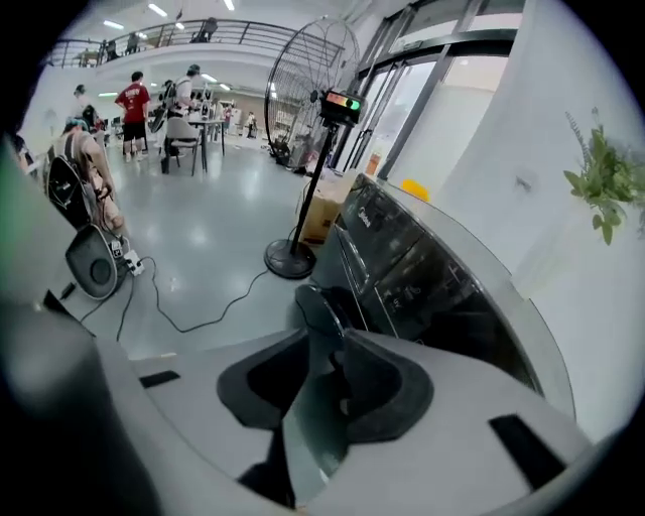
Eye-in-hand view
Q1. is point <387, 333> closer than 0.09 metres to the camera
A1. Nope.

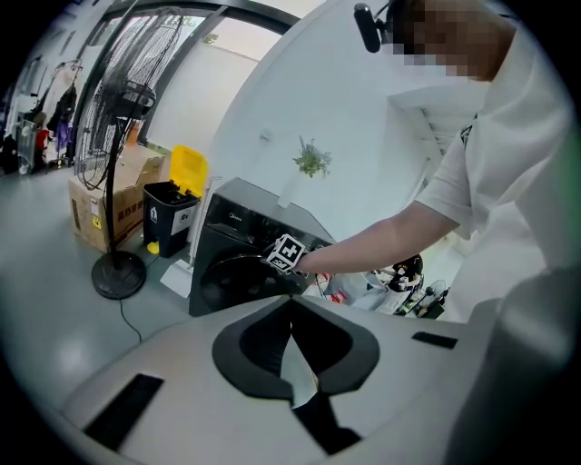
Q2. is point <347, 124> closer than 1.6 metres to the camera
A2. Yep.

